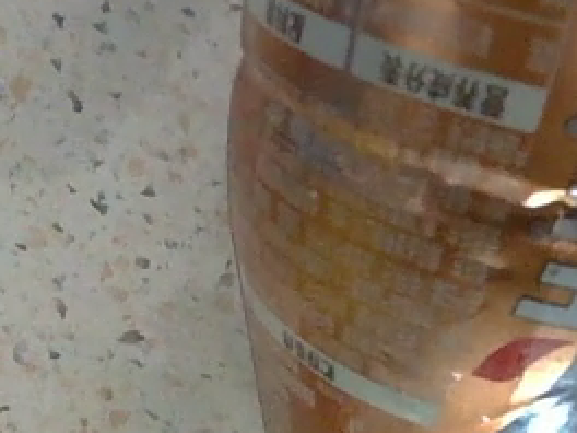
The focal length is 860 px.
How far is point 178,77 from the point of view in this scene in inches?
5.17

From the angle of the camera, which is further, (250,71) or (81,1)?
(81,1)

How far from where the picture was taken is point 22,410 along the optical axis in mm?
158

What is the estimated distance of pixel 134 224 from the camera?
14.1 centimetres

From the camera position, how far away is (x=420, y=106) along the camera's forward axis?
0.205 feet

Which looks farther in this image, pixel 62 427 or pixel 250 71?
pixel 62 427

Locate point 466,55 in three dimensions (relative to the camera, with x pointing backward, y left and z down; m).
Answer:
(-0.060, -0.013, -0.012)

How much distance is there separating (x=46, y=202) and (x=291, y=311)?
0.077m

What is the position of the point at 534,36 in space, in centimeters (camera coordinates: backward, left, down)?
(-5.7, -1.7, -1.3)

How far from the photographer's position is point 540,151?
61 millimetres

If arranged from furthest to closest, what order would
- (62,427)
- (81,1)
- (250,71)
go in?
(62,427)
(81,1)
(250,71)

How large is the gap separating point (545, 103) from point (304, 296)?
0.029 m

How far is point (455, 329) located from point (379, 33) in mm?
25

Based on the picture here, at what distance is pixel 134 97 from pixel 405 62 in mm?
80

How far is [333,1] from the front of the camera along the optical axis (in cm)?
6.5

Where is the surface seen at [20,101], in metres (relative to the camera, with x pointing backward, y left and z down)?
(-0.141, 0.043, -0.019)

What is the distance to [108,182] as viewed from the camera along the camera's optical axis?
140 millimetres

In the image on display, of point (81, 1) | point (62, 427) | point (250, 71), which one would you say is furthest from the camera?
point (62, 427)

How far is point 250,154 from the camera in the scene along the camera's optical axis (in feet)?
0.261

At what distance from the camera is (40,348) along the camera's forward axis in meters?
0.154

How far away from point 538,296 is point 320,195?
0.063ft
